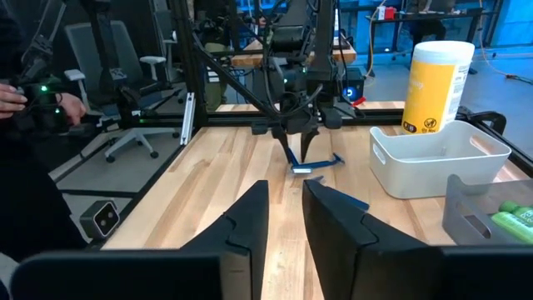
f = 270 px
For a straight-on approach to the green tube at (508, 221), shift the end effector 32.5 cm right and 16.8 cm down.
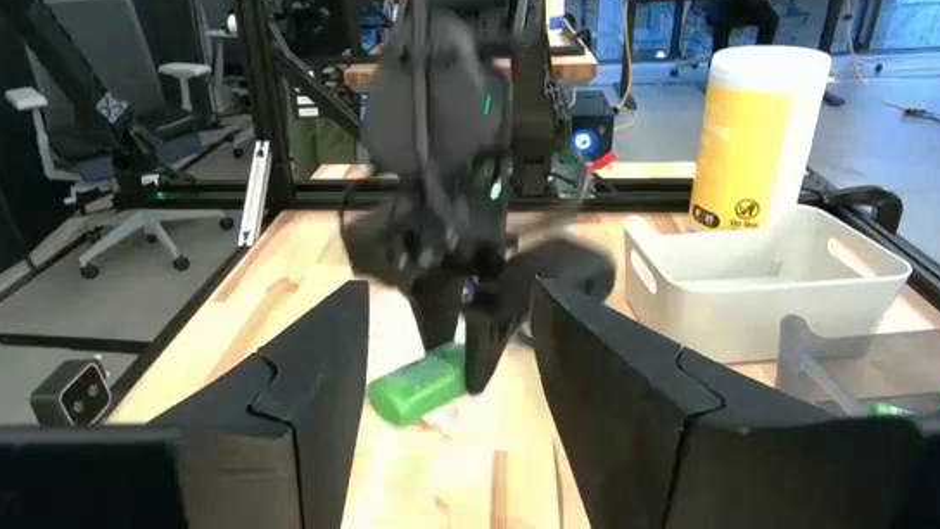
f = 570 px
For a straight-on approach to the green tube at (420, 388), shift the end effector 0.3 cm left and 17.0 cm down.
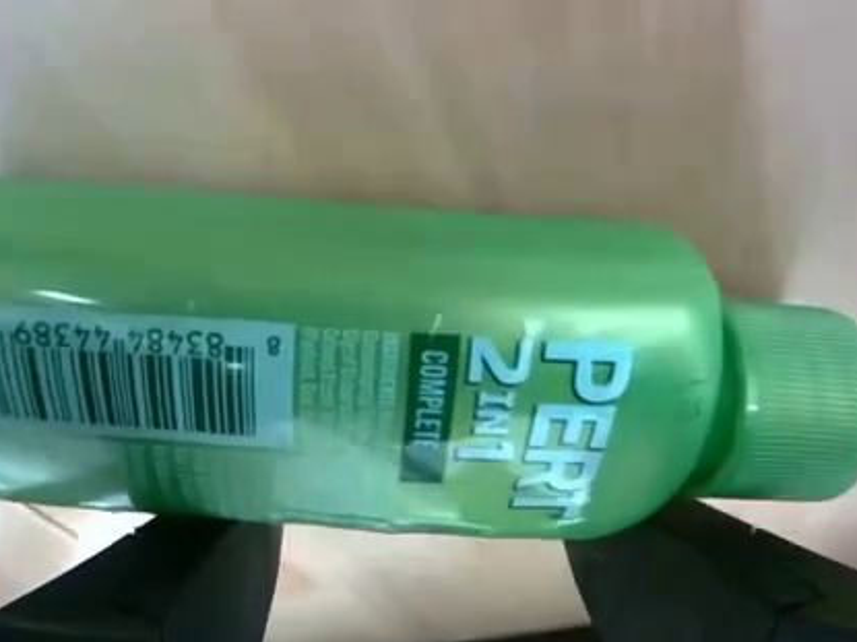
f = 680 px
For a straight-on approach to the small dark label at (432, 349), shift the end effector 0.5 cm left and 3.6 cm up.
